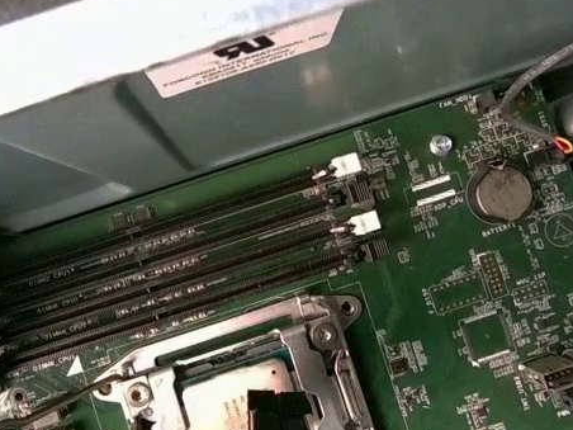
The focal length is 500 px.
(1) distance camera the grey case wall @ (430, 29)
Solution: 10.3 centimetres
(2) Estimate how far the triangle-in-circle sign @ (563, 231) lies from the spot at (487, 358) in the physical scene.
Solution: 5.5 centimetres
(3) I'd like the distance from the camera to the white label @ (242, 52).
Solution: 7.6 centimetres
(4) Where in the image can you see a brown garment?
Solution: Can't see any brown garment
